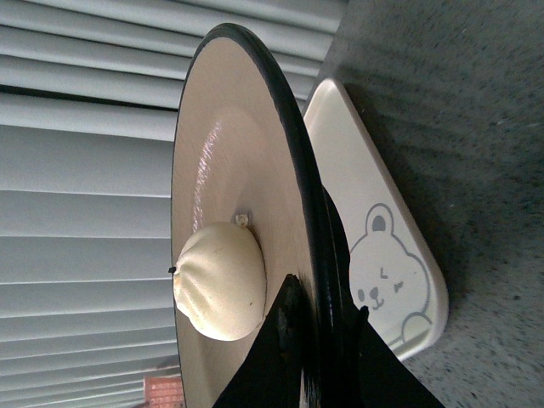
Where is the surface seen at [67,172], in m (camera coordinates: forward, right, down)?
(0.431, -0.263, -0.045)

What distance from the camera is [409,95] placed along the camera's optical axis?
240 mm

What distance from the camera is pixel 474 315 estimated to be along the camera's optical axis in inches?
7.13

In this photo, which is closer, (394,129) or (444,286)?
(444,286)

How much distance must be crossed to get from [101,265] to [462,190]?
0.578 m

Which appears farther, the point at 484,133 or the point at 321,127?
the point at 321,127

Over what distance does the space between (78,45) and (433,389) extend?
0.419 m

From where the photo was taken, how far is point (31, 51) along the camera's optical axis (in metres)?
0.328

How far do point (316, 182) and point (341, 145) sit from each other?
0.252m

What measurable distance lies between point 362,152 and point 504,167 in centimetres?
12.4

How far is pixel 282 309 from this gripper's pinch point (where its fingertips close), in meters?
0.022

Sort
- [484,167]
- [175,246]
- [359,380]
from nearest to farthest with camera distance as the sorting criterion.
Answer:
1. [359,380]
2. [484,167]
3. [175,246]

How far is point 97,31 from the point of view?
324 mm

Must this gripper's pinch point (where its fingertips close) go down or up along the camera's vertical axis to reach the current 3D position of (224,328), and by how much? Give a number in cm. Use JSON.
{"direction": "down", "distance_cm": 3.1}

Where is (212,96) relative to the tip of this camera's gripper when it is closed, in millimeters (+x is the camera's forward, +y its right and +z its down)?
(74, -39, -80)

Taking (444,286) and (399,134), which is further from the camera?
(399,134)

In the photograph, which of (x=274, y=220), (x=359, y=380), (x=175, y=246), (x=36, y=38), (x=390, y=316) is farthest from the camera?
(x=36, y=38)

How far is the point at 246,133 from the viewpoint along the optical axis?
0.153 meters

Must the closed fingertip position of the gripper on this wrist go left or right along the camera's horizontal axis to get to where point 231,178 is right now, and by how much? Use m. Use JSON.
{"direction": "left", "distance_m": 0.030}

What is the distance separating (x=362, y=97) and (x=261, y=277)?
0.682ft

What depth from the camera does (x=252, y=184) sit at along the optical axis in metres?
0.161

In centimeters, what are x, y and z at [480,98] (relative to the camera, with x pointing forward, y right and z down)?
(18.5, 11.5, -6.1)

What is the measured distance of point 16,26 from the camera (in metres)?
0.320

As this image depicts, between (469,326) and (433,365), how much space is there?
4.1 centimetres

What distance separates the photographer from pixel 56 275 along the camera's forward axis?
22.43 inches

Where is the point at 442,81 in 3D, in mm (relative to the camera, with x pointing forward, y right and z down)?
(211, 107, -80)

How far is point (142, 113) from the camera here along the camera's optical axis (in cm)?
39.5
